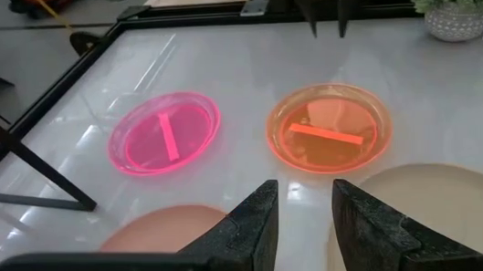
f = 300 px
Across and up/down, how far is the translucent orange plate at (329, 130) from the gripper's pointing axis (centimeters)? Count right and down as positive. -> +5.3, +5.5
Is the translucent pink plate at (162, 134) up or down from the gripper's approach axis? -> down
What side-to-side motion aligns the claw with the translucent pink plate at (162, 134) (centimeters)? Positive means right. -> -17.8
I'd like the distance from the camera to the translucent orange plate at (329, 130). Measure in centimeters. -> 38.3
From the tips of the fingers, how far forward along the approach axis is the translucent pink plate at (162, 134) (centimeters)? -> 30.4
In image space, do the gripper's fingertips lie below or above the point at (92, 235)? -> above
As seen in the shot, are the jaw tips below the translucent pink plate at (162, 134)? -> yes
